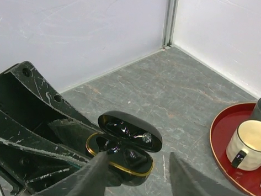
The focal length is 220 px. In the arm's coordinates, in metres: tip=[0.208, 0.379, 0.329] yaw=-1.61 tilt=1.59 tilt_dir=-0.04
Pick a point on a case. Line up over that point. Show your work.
Case: at (126, 153)
Spot straight below the gripper: (138, 167)
Offset right in the picture ≈ -0.009 m
Offset up in the picture ≈ 0.008 m
Picture right, in the arm's axes = (cos(yaw), sin(yaw)) = (cos(-1.61), sin(-1.61)) = (-0.039, -0.999)
Picture up, in the arm's axes = (-sin(yaw), cos(yaw)) = (0.999, -0.039)
Move = offset right × picture right + offset up × picture up = -0.009 × (-0.039, -0.999) + 0.008 × (0.999, -0.039) = (0.008, 0.009) m
New position = tip + move = (0.208, 0.379) + (0.008, 0.009) = (0.216, 0.388) m
Distance to move = √(0.008² + 0.009²) = 0.012 m
Lined up to begin with (within 0.02 m)? 0.012 < 0.02, so yes
